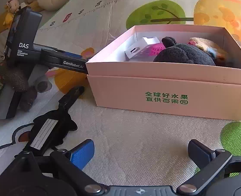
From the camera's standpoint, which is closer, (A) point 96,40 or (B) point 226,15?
(B) point 226,15

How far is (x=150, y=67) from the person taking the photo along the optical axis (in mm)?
164

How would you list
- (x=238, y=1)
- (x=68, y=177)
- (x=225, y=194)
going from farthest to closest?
1. (x=238, y=1)
2. (x=68, y=177)
3. (x=225, y=194)

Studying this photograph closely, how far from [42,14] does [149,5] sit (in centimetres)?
109.3

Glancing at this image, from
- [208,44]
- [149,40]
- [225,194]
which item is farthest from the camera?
[149,40]

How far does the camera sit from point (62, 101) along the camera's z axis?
0.795 feet

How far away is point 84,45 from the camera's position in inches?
19.38

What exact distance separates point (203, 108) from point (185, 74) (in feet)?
0.15

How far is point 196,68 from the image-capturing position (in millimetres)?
143

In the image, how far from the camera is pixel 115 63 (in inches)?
6.99

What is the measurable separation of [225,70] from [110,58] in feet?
0.55

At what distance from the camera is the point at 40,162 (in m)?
0.08

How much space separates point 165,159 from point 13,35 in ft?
0.82

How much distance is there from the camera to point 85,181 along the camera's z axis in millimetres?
61

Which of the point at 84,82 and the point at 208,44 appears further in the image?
the point at 84,82

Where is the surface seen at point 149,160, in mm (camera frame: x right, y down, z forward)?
(28, 61, 149)

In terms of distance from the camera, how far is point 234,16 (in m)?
0.30

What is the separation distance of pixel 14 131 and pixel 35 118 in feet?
0.15

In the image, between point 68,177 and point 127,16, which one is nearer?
point 68,177

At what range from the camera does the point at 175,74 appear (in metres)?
0.16

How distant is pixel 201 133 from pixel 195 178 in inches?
4.50

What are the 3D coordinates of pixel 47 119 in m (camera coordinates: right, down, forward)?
(-0.111, 0.031, 0.223)

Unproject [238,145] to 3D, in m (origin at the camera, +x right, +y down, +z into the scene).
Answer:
(0.122, 0.050, 0.131)
